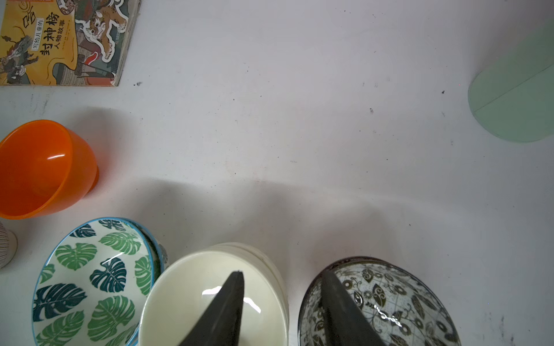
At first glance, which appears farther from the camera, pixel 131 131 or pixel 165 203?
pixel 131 131

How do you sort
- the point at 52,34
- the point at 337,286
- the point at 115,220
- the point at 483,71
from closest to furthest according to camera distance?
1. the point at 337,286
2. the point at 115,220
3. the point at 483,71
4. the point at 52,34

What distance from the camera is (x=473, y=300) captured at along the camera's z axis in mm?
208

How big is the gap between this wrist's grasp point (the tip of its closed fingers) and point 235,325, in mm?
26

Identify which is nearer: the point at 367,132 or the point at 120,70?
the point at 367,132

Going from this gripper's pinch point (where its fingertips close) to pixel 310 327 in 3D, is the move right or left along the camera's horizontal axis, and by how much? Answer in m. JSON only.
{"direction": "right", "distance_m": 0.026}

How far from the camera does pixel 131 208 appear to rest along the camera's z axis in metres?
0.26

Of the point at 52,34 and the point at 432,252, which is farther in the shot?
the point at 52,34

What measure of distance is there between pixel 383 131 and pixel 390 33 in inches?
5.86

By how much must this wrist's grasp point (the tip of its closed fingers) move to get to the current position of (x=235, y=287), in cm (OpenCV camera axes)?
(-2.1, -0.1, -0.6)

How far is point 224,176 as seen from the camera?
0.852ft

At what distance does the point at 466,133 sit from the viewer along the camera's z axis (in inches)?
9.75

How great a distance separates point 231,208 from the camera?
25.0cm

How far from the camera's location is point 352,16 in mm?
300

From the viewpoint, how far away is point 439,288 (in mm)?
213

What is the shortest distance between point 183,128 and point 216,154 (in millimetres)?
64

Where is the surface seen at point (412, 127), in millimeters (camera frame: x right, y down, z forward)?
(175, -55, 255)

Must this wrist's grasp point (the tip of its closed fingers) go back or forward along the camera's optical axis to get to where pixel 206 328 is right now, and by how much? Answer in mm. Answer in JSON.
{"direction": "back", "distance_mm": 32}

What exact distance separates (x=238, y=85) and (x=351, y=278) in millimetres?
273

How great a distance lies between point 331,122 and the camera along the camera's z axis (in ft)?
0.87

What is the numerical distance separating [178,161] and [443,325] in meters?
0.32

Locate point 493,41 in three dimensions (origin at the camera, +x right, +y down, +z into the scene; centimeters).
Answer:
(30.3, -17.2, 27.3)

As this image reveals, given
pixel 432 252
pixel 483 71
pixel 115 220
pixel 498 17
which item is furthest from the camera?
pixel 498 17

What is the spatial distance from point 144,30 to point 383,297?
48.8 cm

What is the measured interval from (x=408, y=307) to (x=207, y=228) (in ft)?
0.74

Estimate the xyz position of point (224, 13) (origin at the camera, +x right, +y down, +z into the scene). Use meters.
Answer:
(-0.090, -0.244, 0.321)

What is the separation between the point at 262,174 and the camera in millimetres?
256
